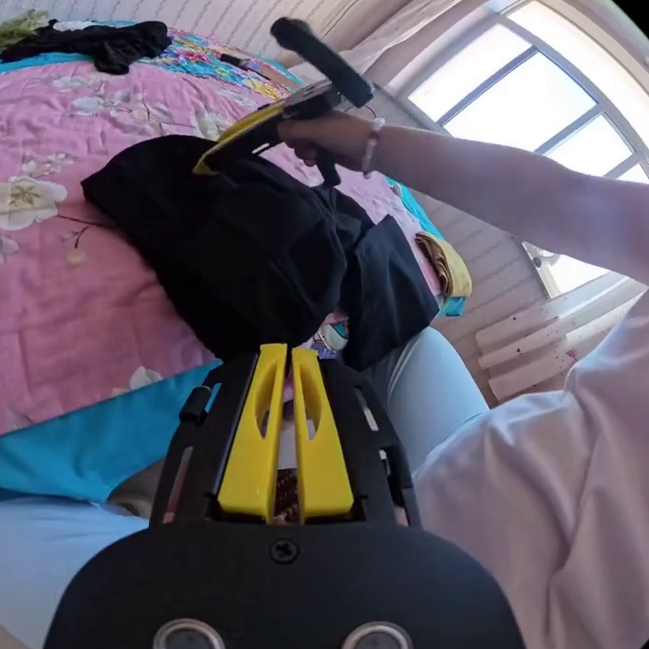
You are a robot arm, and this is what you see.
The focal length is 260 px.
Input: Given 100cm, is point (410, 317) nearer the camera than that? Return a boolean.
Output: True
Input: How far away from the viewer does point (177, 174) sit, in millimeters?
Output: Looks like 242mm.
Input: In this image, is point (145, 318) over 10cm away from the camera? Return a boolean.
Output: True
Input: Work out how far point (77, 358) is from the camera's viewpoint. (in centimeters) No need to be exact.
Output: 16cm or so.
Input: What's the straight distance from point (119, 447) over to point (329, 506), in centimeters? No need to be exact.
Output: It's about 25cm.
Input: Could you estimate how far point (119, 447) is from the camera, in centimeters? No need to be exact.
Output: About 19cm from the camera.
